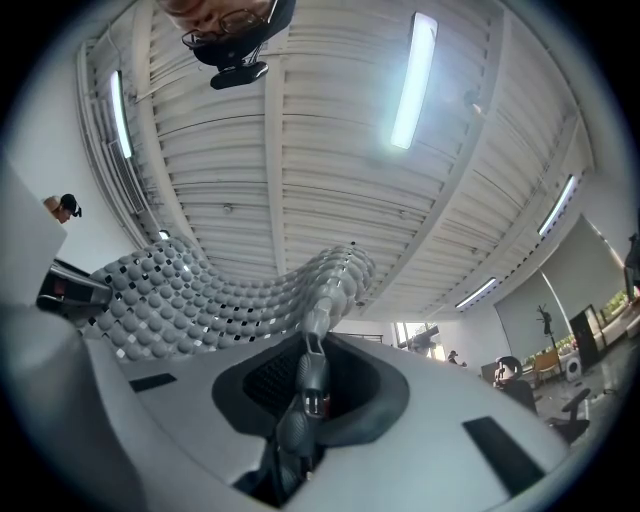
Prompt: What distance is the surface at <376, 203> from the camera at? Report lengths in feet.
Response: The depth is 5.4 feet.

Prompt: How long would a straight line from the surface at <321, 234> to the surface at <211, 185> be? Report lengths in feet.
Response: That's roughly 5.2 feet.

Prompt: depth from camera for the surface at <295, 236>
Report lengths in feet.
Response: I'd estimate 7.0 feet.

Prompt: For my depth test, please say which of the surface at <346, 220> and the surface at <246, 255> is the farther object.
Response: Looks like the surface at <246, 255>.

